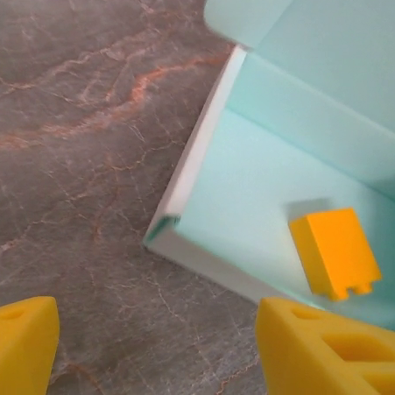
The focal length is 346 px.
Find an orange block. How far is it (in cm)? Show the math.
Position in the image: (333, 253)
Endpoints: (302, 266), (367, 243)
Apparent size = sqrt((367 - 302)^2 + (266 - 243)^2) = 69 px
True size: about 3.5 cm
Depth = focal length * true size / apparent size = 346 * 3.5 / 69 = 17.6 cm
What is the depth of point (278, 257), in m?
0.177
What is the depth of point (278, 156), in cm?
20.2
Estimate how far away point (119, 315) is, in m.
0.147
